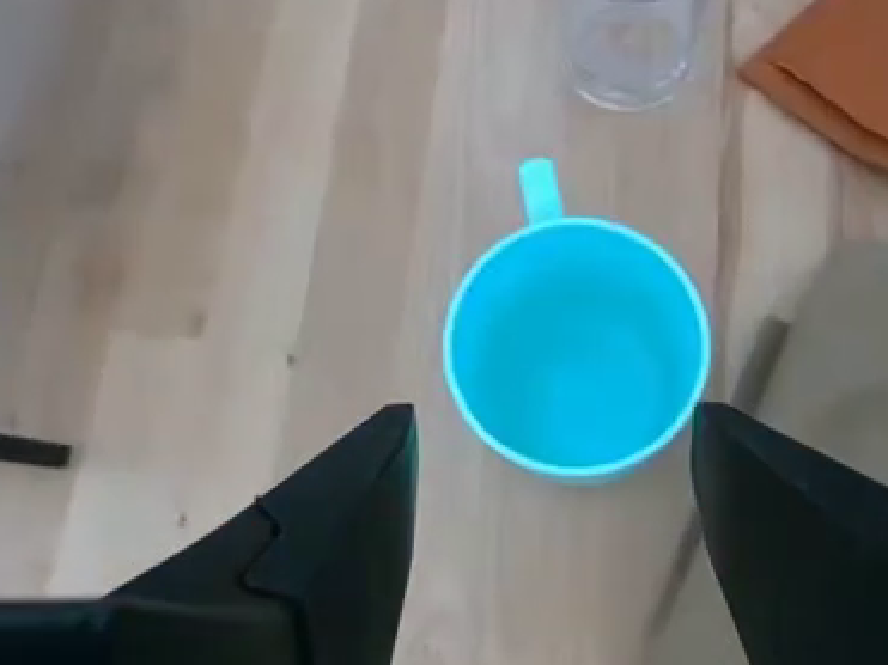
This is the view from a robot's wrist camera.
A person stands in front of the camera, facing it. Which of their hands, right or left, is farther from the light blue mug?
Right
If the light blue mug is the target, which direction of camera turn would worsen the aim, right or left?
Left
